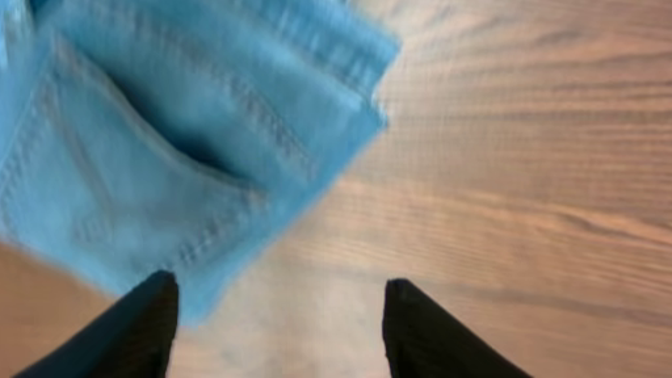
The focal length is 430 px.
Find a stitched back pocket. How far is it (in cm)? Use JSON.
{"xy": [120, 209], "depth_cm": 25.8}
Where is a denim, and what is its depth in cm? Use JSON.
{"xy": [134, 110], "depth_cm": 24.1}
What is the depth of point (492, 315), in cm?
32.5
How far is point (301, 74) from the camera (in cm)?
25.4
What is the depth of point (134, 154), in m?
0.25
